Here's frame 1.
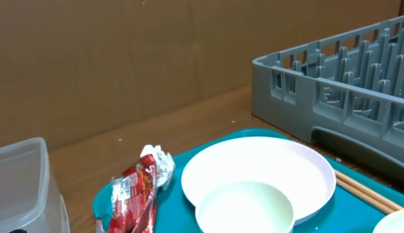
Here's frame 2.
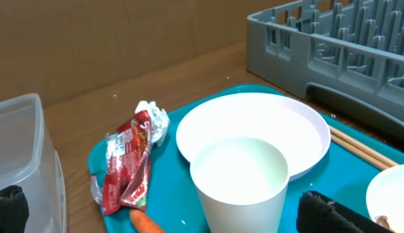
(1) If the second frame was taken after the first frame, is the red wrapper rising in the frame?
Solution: Yes
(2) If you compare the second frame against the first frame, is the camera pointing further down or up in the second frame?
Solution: Down
